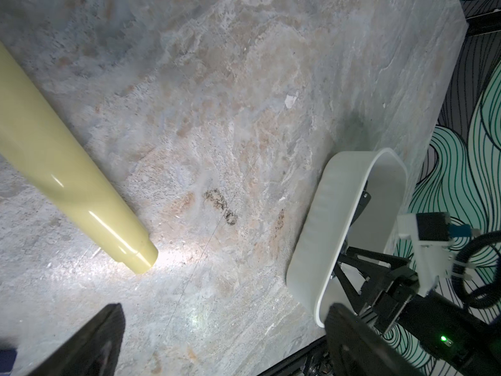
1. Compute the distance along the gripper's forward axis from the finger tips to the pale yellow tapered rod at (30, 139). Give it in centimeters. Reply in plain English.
About 5 cm.
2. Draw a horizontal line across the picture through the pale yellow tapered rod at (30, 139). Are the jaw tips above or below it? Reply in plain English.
In the picture, the jaw tips are below the pale yellow tapered rod at (30, 139).
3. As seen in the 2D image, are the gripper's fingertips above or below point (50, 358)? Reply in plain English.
In the 2D image, the gripper's fingertips are above point (50, 358).
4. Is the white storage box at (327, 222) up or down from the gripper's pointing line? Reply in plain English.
In the tool frame, the vertical direction toward the white storage box at (327, 222) is down.
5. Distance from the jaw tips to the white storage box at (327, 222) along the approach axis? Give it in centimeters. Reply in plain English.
The white storage box at (327, 222) is 17 cm ahead.
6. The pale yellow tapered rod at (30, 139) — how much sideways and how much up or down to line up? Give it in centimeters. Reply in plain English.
Approximately 10 cm to the left and 6 cm up.
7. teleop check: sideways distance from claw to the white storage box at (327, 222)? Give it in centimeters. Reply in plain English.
14 cm to the right, more or less.
